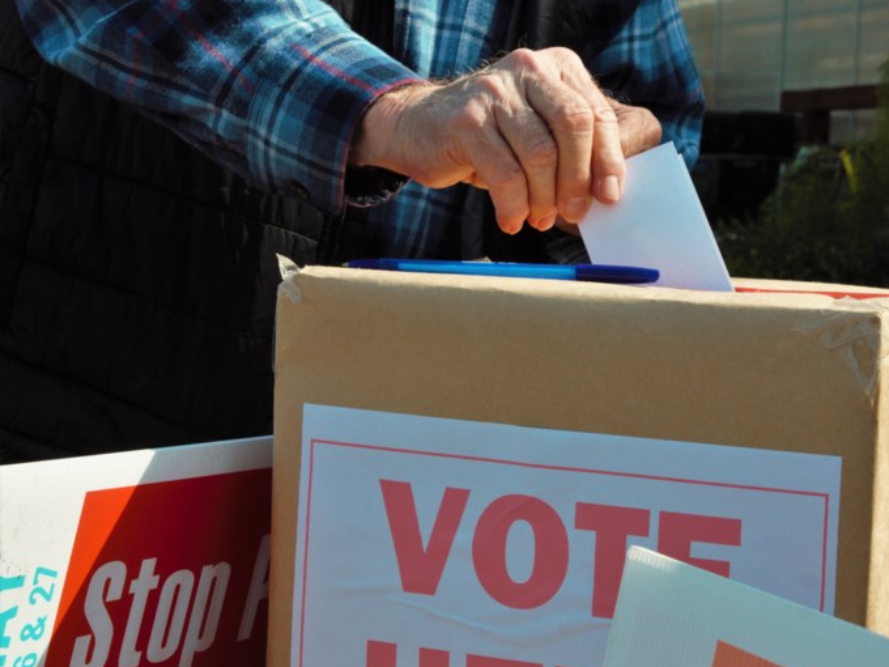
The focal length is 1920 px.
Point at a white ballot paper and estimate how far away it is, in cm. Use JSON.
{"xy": [658, 225], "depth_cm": 90.3}
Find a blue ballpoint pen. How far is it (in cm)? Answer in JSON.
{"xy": [513, 268], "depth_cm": 90.9}
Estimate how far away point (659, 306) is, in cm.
81.8
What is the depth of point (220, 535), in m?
0.870
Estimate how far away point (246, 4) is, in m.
1.023
